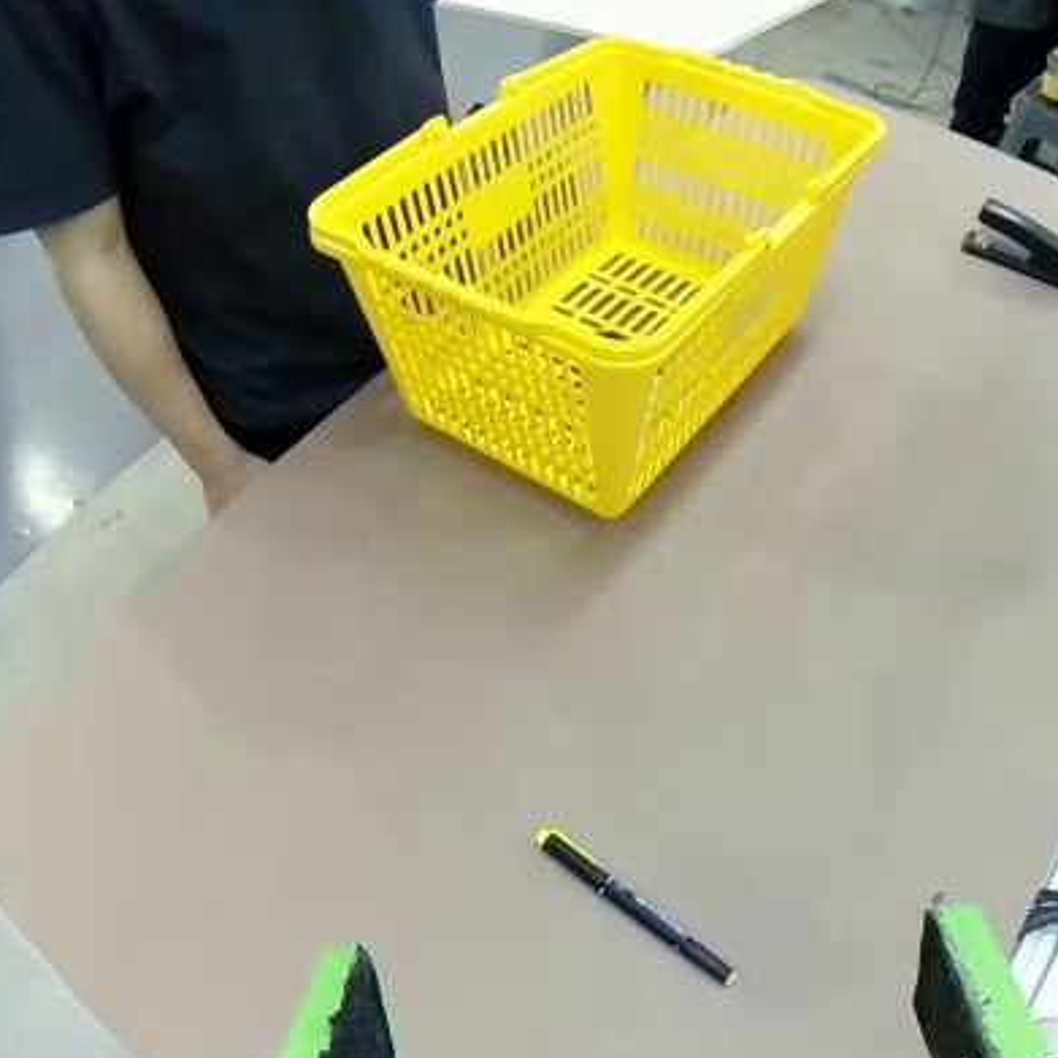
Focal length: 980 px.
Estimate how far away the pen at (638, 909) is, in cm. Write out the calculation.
Real size ≈ 13.0 cm
Opposite edges: (543, 834), (728, 980)
Apparent size = √((728 − 543)² + (980 − 834)²) = 236 px
Depth = focal length × real size / apparent size = 980 × 13.0 / 236 = 54.0 cm
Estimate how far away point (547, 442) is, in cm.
61.0
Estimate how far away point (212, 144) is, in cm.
64.1
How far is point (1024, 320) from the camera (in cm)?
79.7
